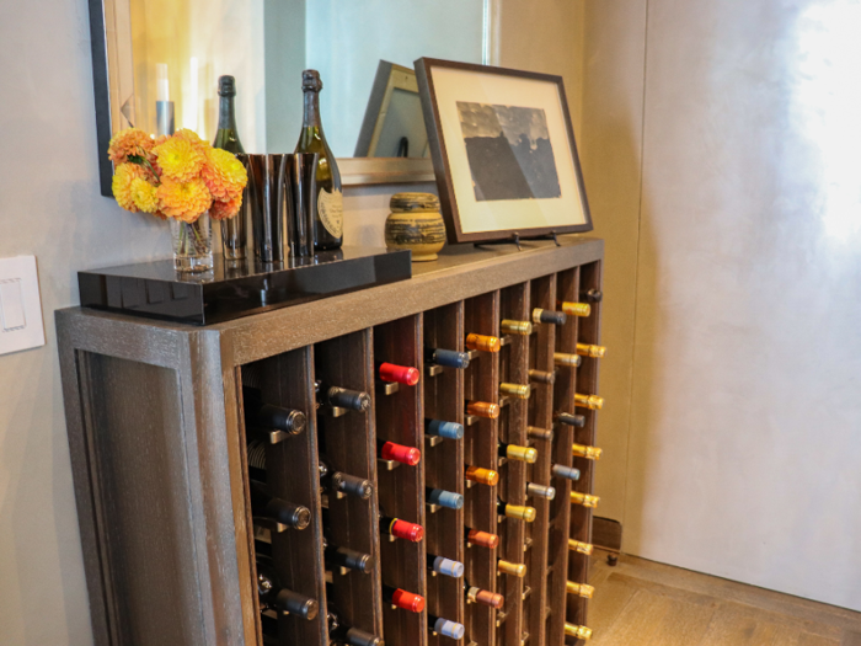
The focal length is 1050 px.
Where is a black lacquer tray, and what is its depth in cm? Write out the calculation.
Pixel: (238, 284)
Opposite edges: (83, 299), (410, 270)
Size in the image = √((410 − 83)² + (299 − 270)²) = 328 px
Physical size ≈ 50.6 cm
Distance = focal length × physical size ÷ size in the image = 1050 × 50.6 ÷ 328 = 162.0 cm
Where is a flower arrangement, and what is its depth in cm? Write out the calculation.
Pixel: (178, 187)
Opposite edges: (118, 132), (224, 219)
Size in the image = √((224 − 118)² + (219 − 132)²) = 137 px
Physical size ≈ 21.0 cm
Distance = focal length × physical size ÷ size in the image = 1050 × 21.0 ÷ 137 = 160.9 cm
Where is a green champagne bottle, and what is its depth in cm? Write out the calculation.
Pixel: (324, 169)
Opposite edges: (308, 70), (332, 247)
Size in the image = √((332 − 308)² + (247 − 70)²) = 179 px
Physical size ≈ 33.1 cm
Distance = focal length × physical size ÷ size in the image = 1050 × 33.1 ÷ 179 = 194.2 cm
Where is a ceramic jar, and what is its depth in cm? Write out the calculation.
Pixel: (416, 225)
Opposite edges: (404, 193), (428, 260)
Size in the image = √((428 − 404)² + (260 − 193)²) = 71 px
Physical size ≈ 14.4 cm
Distance = focal length × physical size ÷ size in the image = 1050 × 14.4 ÷ 71 = 213.0 cm
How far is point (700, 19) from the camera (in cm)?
304.1
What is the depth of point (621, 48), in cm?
319.8
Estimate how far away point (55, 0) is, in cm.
163.1
